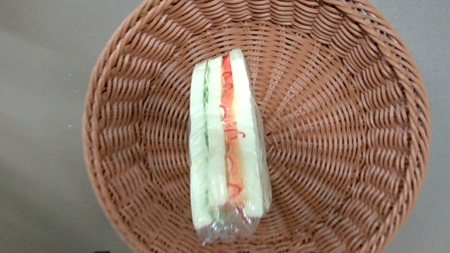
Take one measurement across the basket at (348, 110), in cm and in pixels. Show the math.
Real size ~ 28.9 cm
Edge pixels: (83, 131), (428, 131)
Apparent size = 428 - 83 = 345 px
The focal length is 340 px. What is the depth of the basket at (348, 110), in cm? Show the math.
Depth = focal length * real size / apparent size = 340 * 28.9 / 345 = 28.5 cm
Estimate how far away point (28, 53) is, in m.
0.335
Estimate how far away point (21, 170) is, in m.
0.367
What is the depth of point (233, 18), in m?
0.298
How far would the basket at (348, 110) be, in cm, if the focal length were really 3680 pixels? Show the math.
Depth = focal length * real size / apparent size = 3680 * 28.9 / 345 = 308.3 cm
